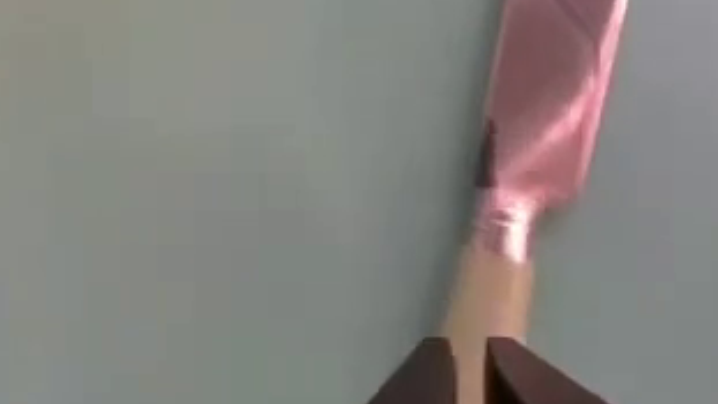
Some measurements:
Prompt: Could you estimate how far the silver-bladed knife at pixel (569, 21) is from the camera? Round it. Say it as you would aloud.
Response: Thirteen centimetres

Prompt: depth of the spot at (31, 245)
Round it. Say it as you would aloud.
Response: Fourteen centimetres

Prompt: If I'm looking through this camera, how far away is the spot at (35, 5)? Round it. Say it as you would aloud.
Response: Fourteen centimetres

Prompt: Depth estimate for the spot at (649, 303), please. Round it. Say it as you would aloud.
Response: Thirteen centimetres

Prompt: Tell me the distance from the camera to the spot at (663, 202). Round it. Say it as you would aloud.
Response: Thirteen centimetres

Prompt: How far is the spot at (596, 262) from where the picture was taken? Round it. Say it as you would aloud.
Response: Thirteen centimetres

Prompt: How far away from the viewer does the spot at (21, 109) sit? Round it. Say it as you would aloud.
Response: Fourteen centimetres

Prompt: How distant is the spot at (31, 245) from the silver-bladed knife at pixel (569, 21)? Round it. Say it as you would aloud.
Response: Eleven centimetres

